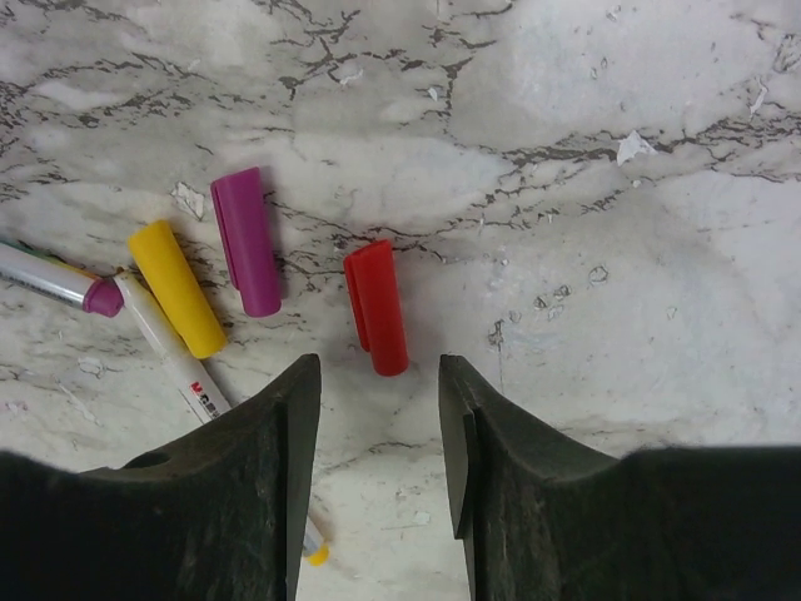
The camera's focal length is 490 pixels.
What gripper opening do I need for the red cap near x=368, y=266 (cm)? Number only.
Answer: 1.4
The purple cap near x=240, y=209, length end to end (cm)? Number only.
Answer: 4.0
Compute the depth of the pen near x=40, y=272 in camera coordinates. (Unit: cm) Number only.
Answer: 13.7
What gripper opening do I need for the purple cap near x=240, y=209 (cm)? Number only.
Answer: 1.3
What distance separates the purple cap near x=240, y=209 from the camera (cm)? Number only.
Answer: 12.8
